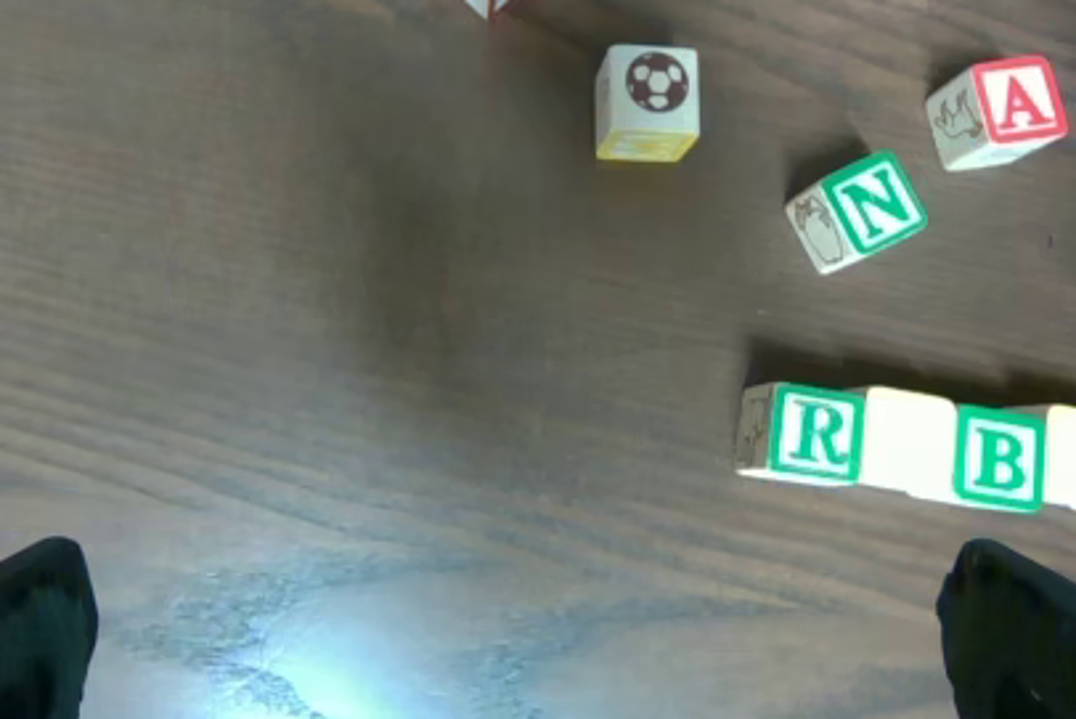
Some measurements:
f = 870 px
1. Could you tell me the width of the pale yellow-faced cube at column 647, row 75?
Approx. 3 cm
2. Give the depth of the pale yellow-faced cube at column 647, row 75 relative to the camera.
Approx. 28 cm
